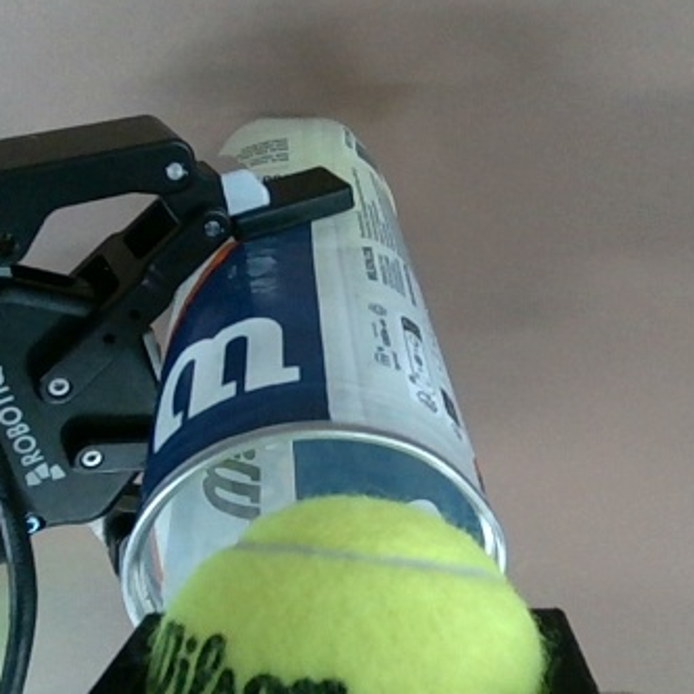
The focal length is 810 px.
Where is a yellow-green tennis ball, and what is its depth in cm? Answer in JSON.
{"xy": [345, 692], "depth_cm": 11.1}
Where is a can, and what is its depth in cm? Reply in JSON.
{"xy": [308, 385], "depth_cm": 16.5}
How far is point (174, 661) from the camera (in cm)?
12.1
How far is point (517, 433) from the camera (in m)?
0.429
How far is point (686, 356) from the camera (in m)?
0.383
